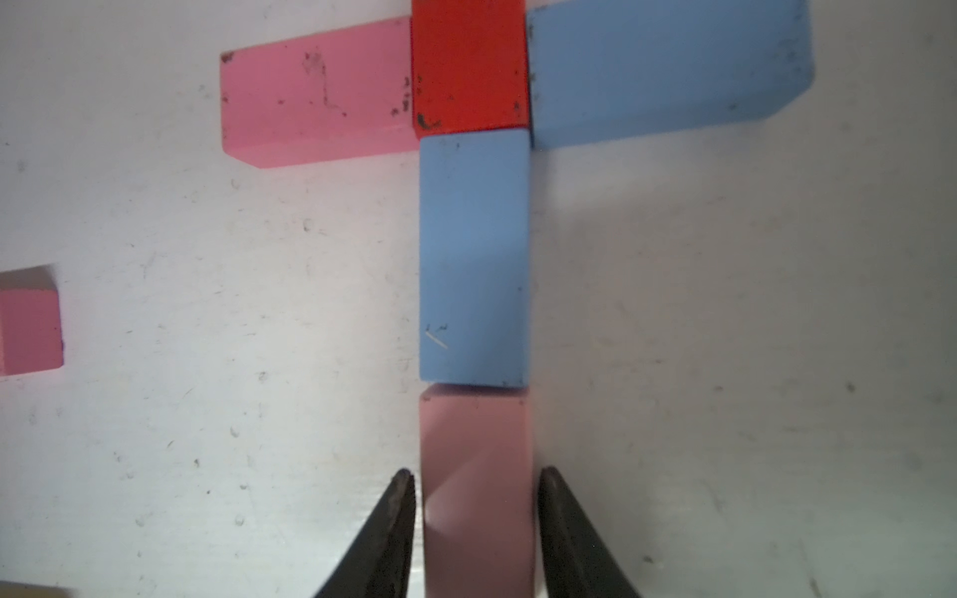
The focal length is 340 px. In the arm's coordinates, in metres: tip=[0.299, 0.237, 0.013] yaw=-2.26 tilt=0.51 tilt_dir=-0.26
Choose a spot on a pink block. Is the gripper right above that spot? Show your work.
Pink block: at (314, 94)
Where the gripper would land: (478, 487)
Gap right in the picture ≈ -0.046 m
Gap up in the picture ≈ 0.102 m
Picture right, in the arm's axes = (cos(yaw), sin(yaw)) = (cos(-2.26), sin(-2.26)) = (-0.636, -0.772)
Picture up, in the arm's axes = (-sin(yaw), cos(yaw)) = (0.772, -0.636)
Move = gap right × picture right + gap up × picture up = -0.046 × (-0.636, -0.772) + 0.102 × (0.772, -0.636) = (0.108, -0.029) m
Goal = tip + move = (0.299, 0.237) + (0.108, -0.029) = (0.407, 0.208) m
Length of the move = √(0.108² + (-0.029)²) = 0.112 m
Lined up (within 0.02 m)? 0.112 ≥ 0.02, so no
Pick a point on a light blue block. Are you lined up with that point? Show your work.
Light blue block: at (473, 167)
Where the gripper would land: (478, 487)
Gap right in the picture ≈ 0.000 m
Gap up in the picture ≈ 0.082 m
Picture right, in the arm's axes = (cos(yaw), sin(yaw)) = (cos(-2.26), sin(-2.26)) = (-0.636, -0.772)
Picture up, in the arm's axes = (-sin(yaw), cos(yaw)) = (0.772, -0.636)
Move = gap right × picture right + gap up × picture up = 0.000 × (-0.636, -0.772) + 0.082 × (0.772, -0.636) = (0.063, -0.052) m
Goal = tip + move = (0.299, 0.237) + (0.063, -0.052) = (0.362, 0.185) m
Length of the move = √(0.063² + (-0.052)²) = 0.082 m
Lined up (within 0.02 m)? 0.082 ≥ 0.02, so no
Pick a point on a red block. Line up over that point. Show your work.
Red block: at (470, 51)
Where the gripper would land: (478, 487)
Gap right in the picture ≈ -0.001 m
Gap up in the picture ≈ 0.108 m
Picture right, in the arm's axes = (cos(yaw), sin(yaw)) = (cos(-2.26), sin(-2.26)) = (-0.636, -0.772)
Picture up, in the arm's axes = (-sin(yaw), cos(yaw)) = (0.772, -0.636)
Move = gap right × picture right + gap up × picture up = -0.001 × (-0.636, -0.772) + 0.108 × (0.772, -0.636) = (0.084, -0.068) m
Goal = tip + move = (0.299, 0.237) + (0.084, -0.068) = (0.383, 0.169) m
Length of the move = √(0.084² + (-0.068)²) = 0.108 m
Lined up before moving (within 0.02 m)? 0.108 ≥ 0.02, so no
